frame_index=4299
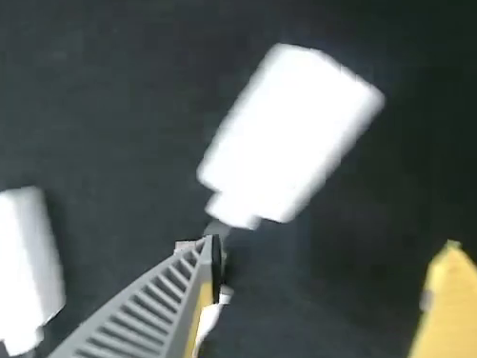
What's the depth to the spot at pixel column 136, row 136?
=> 163 mm
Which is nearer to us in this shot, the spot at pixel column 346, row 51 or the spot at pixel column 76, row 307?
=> the spot at pixel column 346, row 51
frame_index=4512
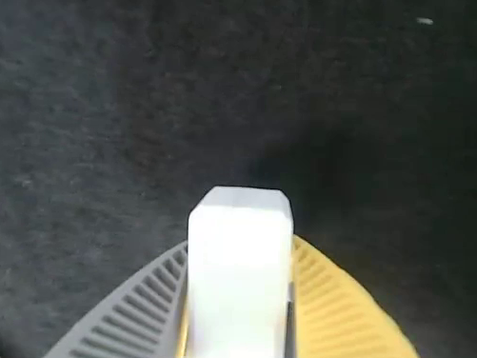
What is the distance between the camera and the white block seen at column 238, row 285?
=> 102 mm
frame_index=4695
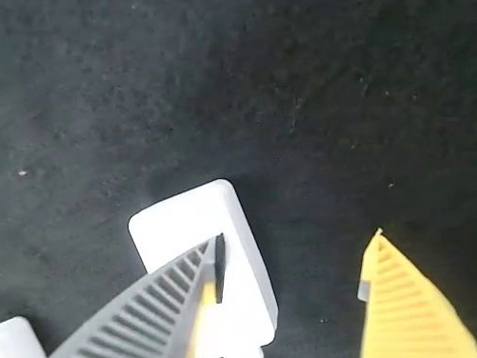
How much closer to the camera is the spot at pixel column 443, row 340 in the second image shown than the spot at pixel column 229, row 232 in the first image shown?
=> 24 mm
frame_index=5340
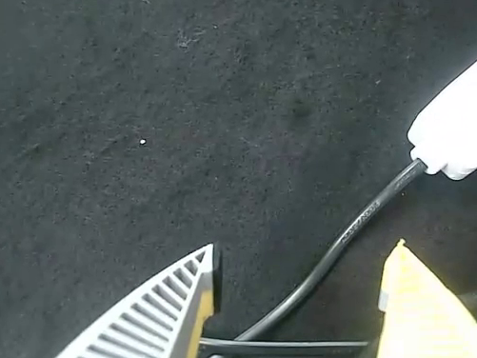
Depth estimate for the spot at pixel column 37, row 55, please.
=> 203 mm
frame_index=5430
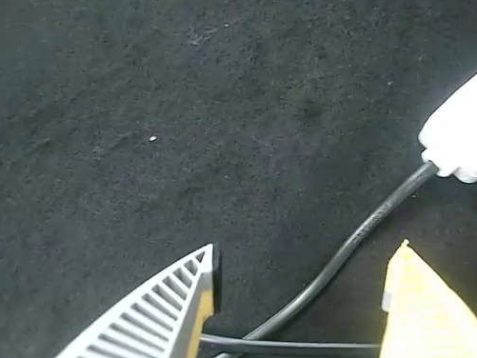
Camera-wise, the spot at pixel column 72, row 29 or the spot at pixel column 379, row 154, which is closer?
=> the spot at pixel column 379, row 154
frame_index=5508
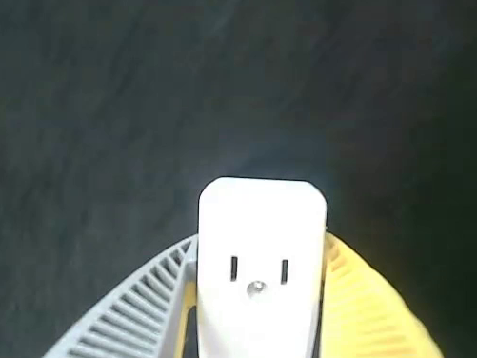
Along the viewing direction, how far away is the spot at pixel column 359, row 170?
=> 117 mm
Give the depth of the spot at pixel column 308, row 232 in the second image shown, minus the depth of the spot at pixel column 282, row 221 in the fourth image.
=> -41 mm
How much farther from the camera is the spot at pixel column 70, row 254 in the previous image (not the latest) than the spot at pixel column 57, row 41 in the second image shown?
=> 58 mm
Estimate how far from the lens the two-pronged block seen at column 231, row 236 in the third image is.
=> 118 mm
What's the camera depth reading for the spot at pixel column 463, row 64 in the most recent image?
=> 108 mm
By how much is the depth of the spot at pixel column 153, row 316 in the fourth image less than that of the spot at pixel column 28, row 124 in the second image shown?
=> 29 mm
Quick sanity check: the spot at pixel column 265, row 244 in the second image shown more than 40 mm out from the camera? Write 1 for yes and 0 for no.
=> 1
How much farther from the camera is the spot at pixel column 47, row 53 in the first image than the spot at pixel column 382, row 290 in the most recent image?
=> 65 mm
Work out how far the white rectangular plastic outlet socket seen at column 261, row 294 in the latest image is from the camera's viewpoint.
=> 104 mm
